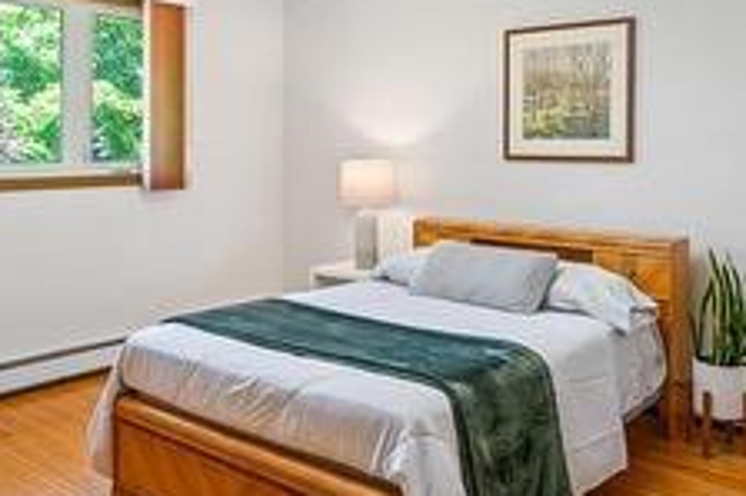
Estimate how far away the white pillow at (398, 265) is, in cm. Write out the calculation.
Endpoints: (372, 277), (431, 250)
Actual size ≈ 32.6 cm
Apparent size = sqrt((431 - 372)^2 + (277 - 250)^2) = 65 px
Focal length ≈ 750 px
Depth = focal length * actual size / apparent size = 750 * 32.6 / 65 = 376.2 cm
